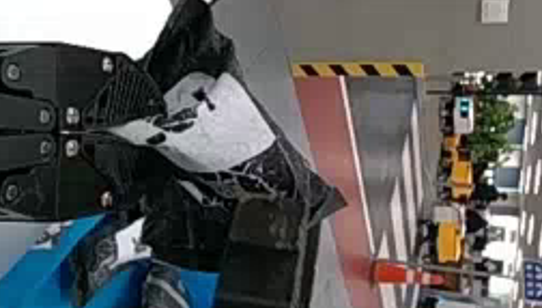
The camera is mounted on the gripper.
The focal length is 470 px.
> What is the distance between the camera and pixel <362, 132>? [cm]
Approximately 429.7cm.
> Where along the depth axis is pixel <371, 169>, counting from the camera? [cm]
The depth is 461.1cm.
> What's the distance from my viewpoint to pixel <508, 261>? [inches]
308.2in, roughly.
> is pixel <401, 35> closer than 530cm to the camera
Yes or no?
yes
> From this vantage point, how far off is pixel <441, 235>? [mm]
The camera is 7515mm from pixel <441, 235>.
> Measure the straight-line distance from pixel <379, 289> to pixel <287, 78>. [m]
Straight line: 3.341m.
